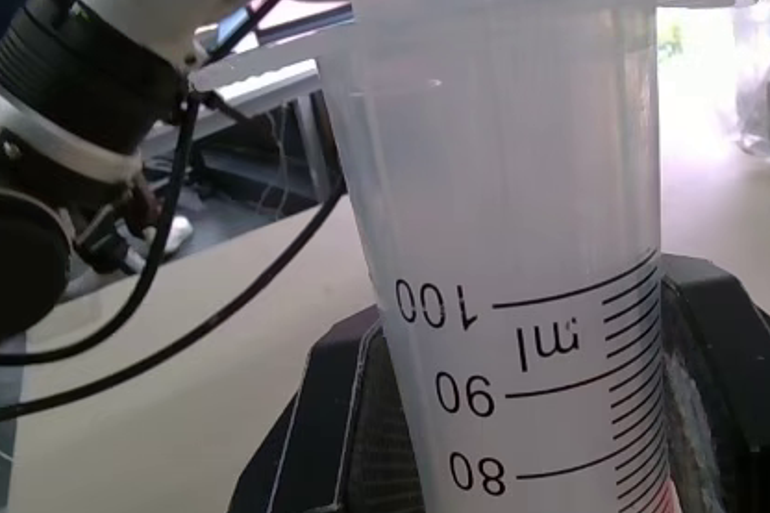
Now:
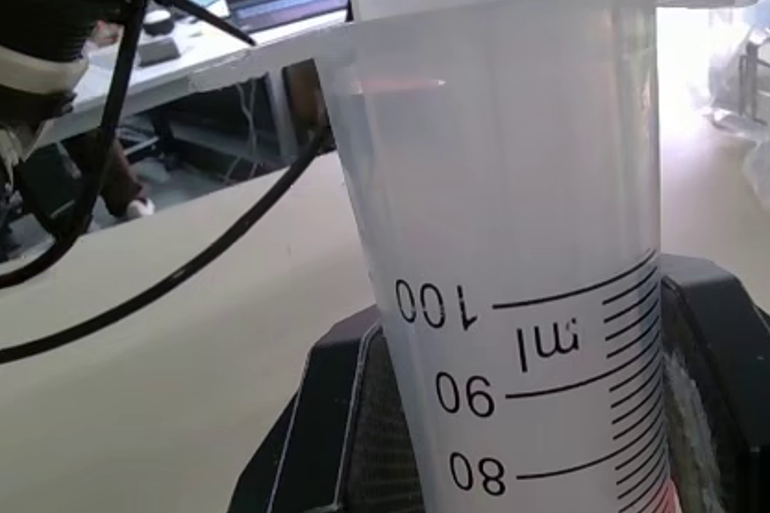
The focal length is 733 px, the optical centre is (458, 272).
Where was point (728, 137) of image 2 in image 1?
[758, 163]
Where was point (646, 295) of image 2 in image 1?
on the gripper
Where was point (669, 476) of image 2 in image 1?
on the gripper
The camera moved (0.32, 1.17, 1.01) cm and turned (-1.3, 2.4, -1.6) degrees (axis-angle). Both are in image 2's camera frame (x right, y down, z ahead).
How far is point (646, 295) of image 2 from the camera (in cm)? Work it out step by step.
Match in image 1: it moves with the camera, so can't triangulate
Estimated depth ≈ 7.8 cm
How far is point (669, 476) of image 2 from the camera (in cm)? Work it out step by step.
Match in image 1: it moves with the camera, so can't triangulate
Estimated depth ≈ 9.0 cm
